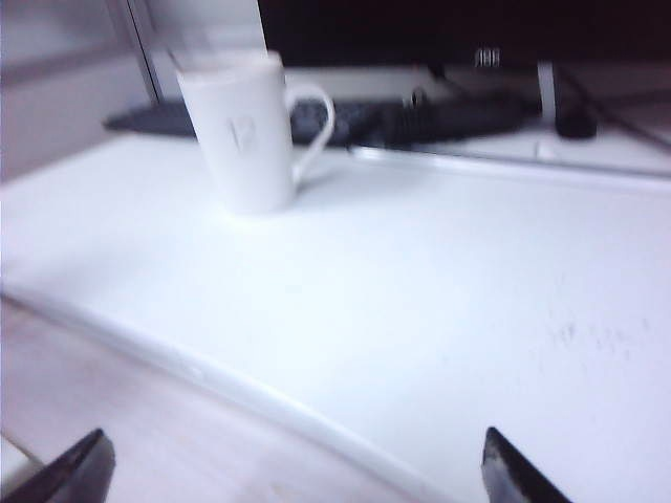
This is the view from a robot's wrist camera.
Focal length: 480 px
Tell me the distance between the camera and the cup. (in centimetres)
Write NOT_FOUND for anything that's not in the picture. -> The cup sits about 37.7 centimeters away.
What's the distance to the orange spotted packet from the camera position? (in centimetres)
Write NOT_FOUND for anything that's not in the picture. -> NOT_FOUND
